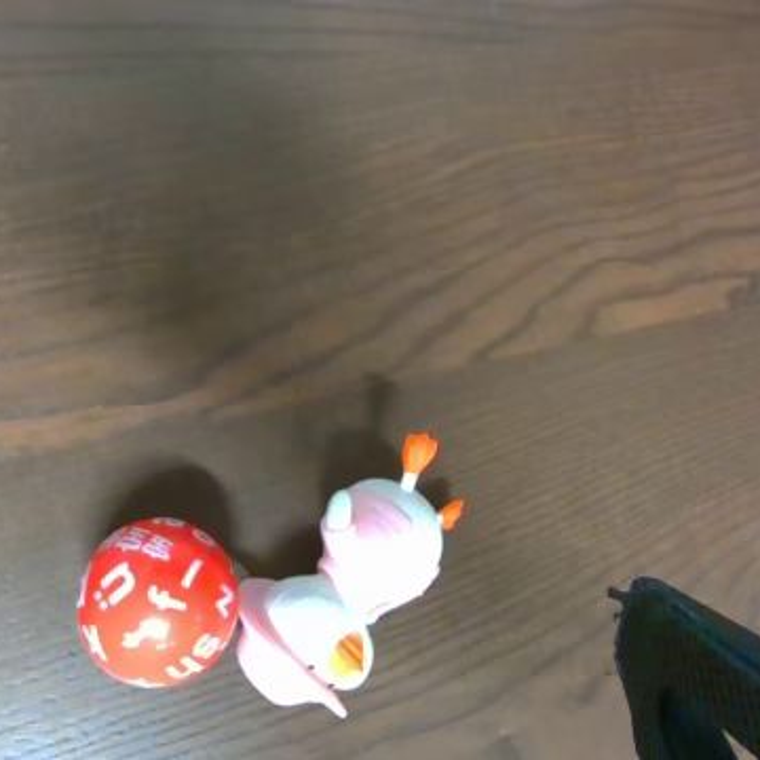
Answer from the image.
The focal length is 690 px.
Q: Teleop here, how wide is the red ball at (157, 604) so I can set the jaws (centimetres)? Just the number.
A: 6
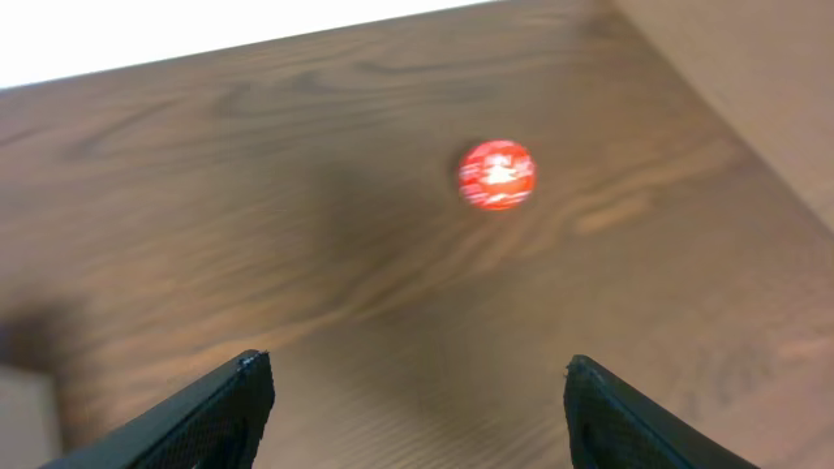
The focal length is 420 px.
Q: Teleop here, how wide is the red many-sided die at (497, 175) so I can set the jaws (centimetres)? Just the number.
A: 7
